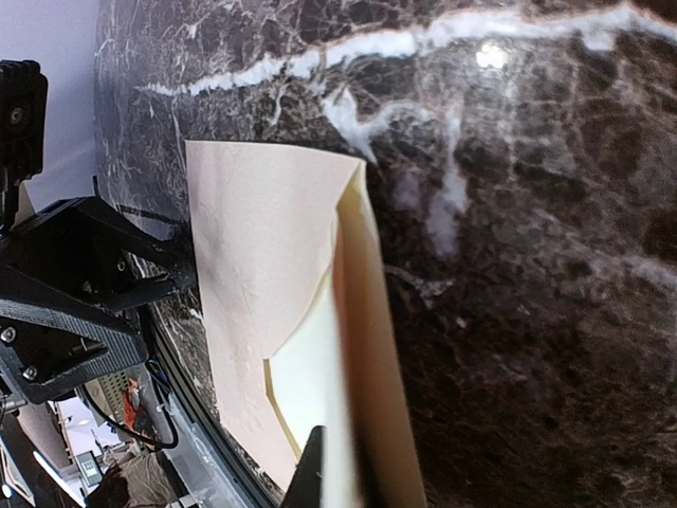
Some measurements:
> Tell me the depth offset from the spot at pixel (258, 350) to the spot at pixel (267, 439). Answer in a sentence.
The difference in camera distance, the spot at pixel (267, 439) minus the spot at pixel (258, 350), is 2.0 cm.
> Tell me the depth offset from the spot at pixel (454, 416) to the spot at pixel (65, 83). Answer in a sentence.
The difference in camera distance, the spot at pixel (65, 83) minus the spot at pixel (454, 416), is 28.5 cm.
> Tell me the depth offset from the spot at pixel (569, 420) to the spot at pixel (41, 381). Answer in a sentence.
The difference in camera distance, the spot at pixel (41, 381) minus the spot at pixel (569, 420), is 6.9 cm.
